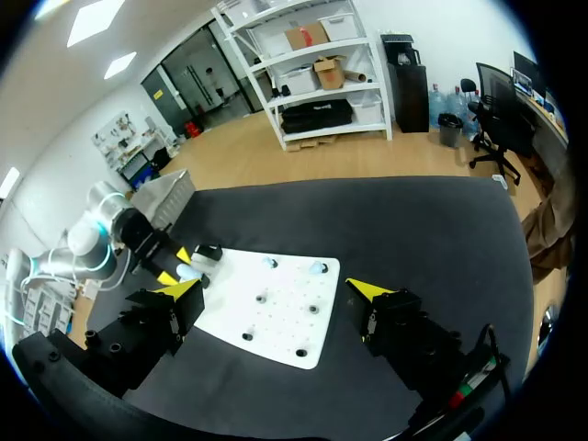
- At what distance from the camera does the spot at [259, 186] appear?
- 471 millimetres
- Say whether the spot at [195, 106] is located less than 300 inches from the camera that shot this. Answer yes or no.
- yes
